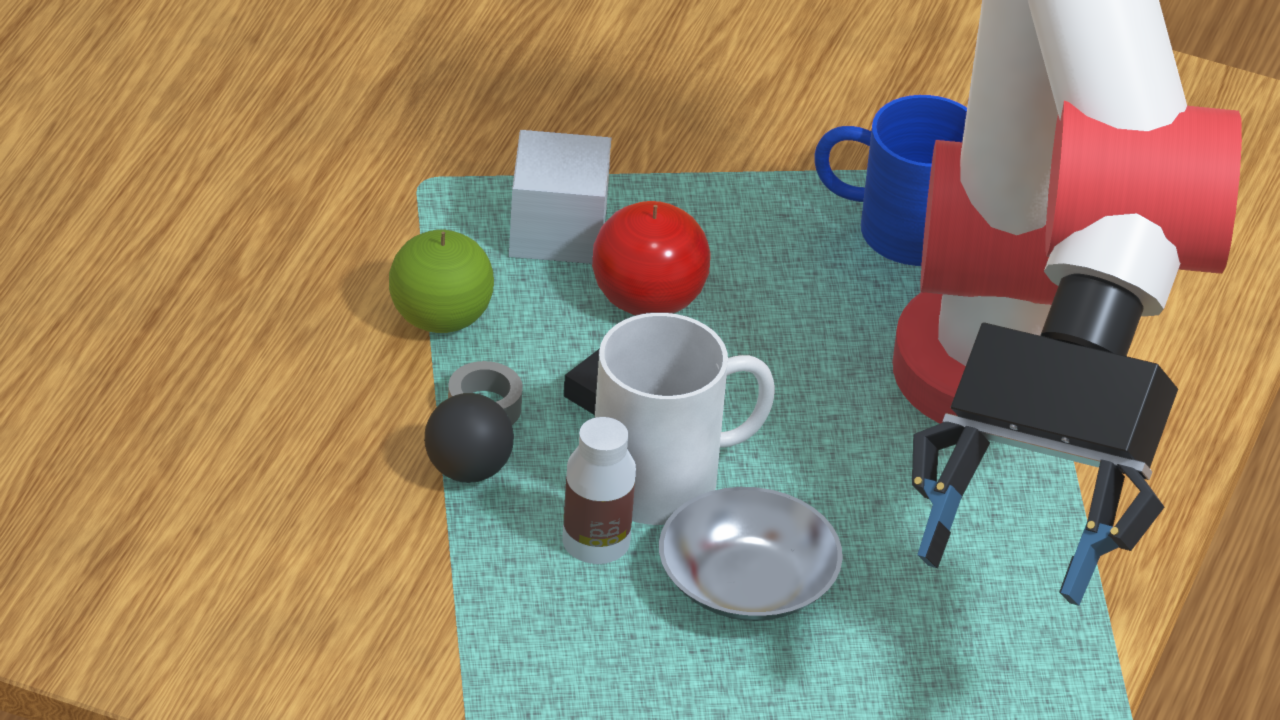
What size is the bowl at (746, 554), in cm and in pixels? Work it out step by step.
Physical size ≈ 11.3 cm
Edge pixels: (660, 554), (841, 554)
Apparent size = 841 − 660 = 181 px
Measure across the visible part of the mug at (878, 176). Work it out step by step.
Physical size ≈ 9.5 cm
Edge pixels: (861, 230), (904, 97)
Apparent size = √((904 − 861)² + (230 − 97)²) = 140 px
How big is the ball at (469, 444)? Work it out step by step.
Physical size ≈ 5.6 cm
Edge pixels: (469, 393), (469, 482)
Apparent size = 482 − 393 = 89 px
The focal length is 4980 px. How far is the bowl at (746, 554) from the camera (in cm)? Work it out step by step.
Depth = focal length × physical size / apparent size = 4980 × 11.3 / 181 = 310.9 cm
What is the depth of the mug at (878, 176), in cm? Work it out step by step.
Depth = focal length × physical size / apparent size = 4980 × 9.5 / 140 = 337.9 cm
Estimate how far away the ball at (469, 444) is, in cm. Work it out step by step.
Depth = focal length × physical size / apparent size = 4980 × 5.6 / 89 = 313.3 cm
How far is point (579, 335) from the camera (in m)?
3.272
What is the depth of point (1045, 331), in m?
2.934
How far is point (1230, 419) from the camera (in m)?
3.249
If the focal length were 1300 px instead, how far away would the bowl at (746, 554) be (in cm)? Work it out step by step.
Depth = focal length × physical size / apparent size = 1300 × 11.3 / 181 = 81.2 cm
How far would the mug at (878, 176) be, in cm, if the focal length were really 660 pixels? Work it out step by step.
Depth = focal length × physical size / apparent size = 660 × 9.5 / 140 = 44.8 cm
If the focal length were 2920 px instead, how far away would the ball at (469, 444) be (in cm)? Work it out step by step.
Depth = focal length × physical size / apparent size = 2920 × 5.6 / 89 = 183.7 cm
